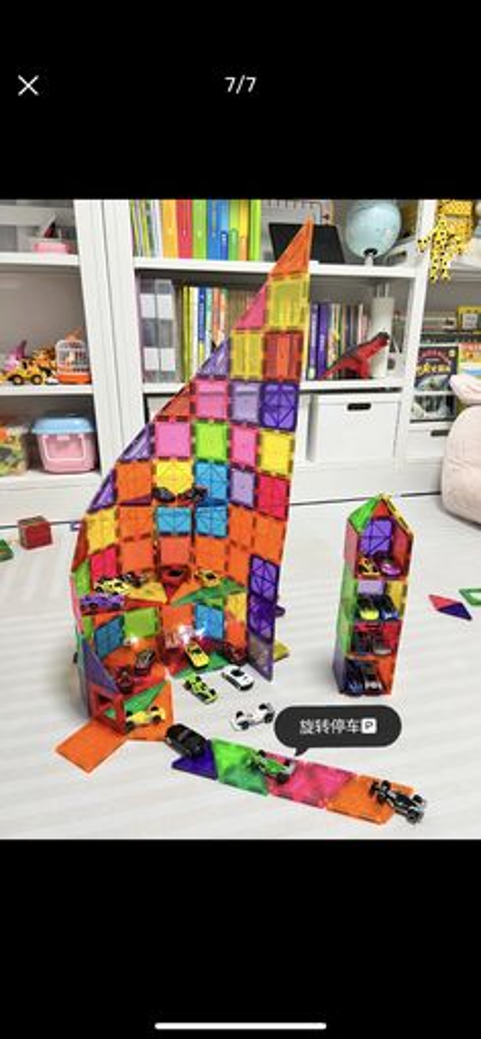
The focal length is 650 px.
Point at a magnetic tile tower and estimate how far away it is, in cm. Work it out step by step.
Pixel: (231, 512)
Edge pixels: (113, 724), (308, 223)
Size in the image = √((308 - 113)² + (724 - 223)²) = 538 px
Real size ≈ 108.2 cm
Depth = focal length · real size / size in the image = 650 · 108.2 / 538 = 130.7 cm
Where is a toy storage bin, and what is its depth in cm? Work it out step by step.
Pixel: (66, 443)
Edge pixels: (37, 420), (94, 465)
Size in the image = √((94 - 37)² + (465 - 420)²) = 73 px
Real size ≈ 23.7 cm
Depth = focal length · real size / size in the image = 650 · 23.7 / 73 = 211.0 cm
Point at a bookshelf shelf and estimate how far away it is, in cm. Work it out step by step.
Pixel: (265, 267)
Edge pixels: (133, 263), (414, 274)
Size in the image = √((414 - 133)² + (274 - 263)²) = 281 px
Real size ≈ 84.8 cm
Depth = focal length · real size / size in the image = 650 · 84.8 / 281 = 196.2 cm
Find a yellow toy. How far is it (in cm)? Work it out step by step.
Pixel: (447, 235)
Edge pixels: (433, 280), (461, 200)
Size in the image = √((461 - 433)² + (280 - 200)²) = 85 px
Real size ≈ 27.1 cm
Depth = focal length · real size / size in the image = 650 · 27.1 / 85 = 207.2 cm
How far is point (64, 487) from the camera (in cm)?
213.0
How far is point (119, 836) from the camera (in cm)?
104.0
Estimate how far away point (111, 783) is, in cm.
112.8
